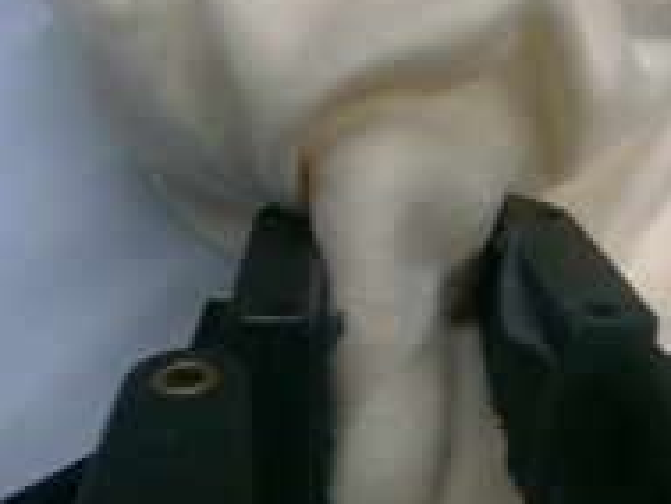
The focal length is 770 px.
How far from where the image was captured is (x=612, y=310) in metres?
0.077

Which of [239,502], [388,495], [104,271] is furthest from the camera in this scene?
[104,271]

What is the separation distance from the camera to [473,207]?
3.82 inches

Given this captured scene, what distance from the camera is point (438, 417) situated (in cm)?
8.9

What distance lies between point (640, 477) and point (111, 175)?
8.4cm

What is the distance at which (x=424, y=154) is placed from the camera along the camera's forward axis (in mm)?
93

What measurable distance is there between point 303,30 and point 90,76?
0.029 meters

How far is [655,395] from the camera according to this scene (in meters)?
0.069

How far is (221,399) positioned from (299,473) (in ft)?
0.046

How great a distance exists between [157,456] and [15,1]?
99mm

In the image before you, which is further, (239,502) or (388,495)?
(388,495)

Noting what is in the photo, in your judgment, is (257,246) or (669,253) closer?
(257,246)

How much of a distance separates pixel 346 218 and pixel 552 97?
1.28 inches

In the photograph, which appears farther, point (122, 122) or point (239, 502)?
point (122, 122)

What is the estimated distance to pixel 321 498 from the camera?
83mm

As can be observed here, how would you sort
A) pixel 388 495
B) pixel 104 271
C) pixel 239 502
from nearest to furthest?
1. pixel 239 502
2. pixel 388 495
3. pixel 104 271

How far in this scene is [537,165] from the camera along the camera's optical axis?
0.106 metres

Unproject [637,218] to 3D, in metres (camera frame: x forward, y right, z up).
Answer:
(0.118, 0.047, 0.005)

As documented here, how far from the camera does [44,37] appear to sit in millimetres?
129

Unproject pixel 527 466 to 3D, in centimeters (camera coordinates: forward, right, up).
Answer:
(8.1, 2.0, -2.3)

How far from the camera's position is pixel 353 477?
84mm

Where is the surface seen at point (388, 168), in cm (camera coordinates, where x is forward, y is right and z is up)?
(9.1, 0.6, 1.0)

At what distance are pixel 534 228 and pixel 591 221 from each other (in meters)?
0.025
